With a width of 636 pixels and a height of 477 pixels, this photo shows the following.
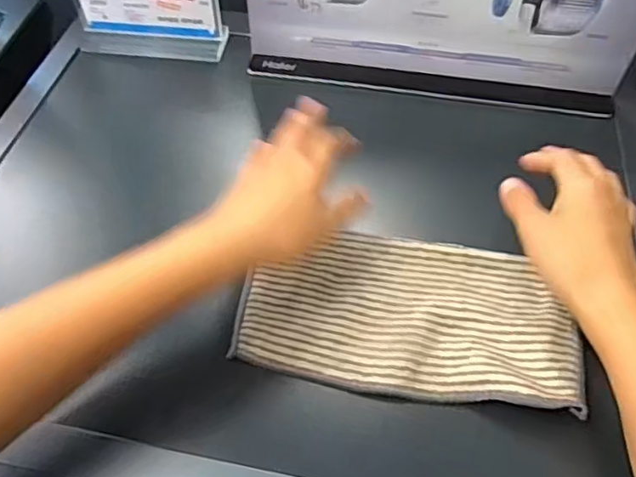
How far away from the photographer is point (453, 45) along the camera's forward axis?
545mm

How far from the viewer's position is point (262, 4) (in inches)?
21.52

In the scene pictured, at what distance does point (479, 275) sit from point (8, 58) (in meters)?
0.548

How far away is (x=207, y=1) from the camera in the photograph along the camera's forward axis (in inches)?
22.33

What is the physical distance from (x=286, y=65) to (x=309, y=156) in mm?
218

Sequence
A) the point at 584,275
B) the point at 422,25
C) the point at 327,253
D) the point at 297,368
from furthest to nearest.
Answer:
the point at 422,25 → the point at 327,253 → the point at 297,368 → the point at 584,275

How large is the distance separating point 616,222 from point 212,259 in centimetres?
24.8

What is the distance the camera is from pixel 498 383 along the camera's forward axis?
379mm

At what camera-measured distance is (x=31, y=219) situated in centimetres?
53.9

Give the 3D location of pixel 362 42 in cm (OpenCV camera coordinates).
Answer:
(4.4, -19.4, 56.9)

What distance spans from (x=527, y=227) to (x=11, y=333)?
314 millimetres

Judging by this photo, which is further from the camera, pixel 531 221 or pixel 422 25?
pixel 422 25

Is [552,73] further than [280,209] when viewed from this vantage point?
Yes

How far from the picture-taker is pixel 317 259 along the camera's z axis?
0.441m

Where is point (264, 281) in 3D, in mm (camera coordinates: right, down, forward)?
(-40, 31, 432)

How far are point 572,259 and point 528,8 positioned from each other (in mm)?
255

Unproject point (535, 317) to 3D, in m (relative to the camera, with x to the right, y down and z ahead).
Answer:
(0.149, 0.054, 0.409)

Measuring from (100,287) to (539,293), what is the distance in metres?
0.296

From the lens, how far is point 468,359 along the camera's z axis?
39.2 centimetres

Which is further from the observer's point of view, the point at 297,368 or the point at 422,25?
the point at 422,25

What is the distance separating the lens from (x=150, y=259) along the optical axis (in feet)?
1.077

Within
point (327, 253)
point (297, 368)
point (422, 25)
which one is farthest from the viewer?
point (422, 25)

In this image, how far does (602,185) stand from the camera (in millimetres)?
377
